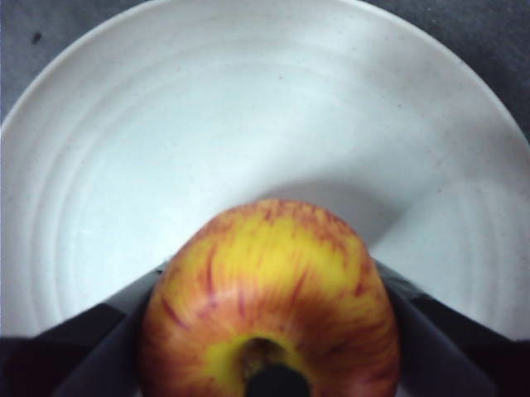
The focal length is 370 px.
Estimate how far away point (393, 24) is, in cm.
11.6
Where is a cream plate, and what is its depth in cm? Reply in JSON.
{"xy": [190, 109], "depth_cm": 13.8}
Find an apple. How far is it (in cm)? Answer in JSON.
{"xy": [275, 284], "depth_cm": 8.0}
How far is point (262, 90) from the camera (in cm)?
13.6
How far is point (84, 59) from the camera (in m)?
0.125
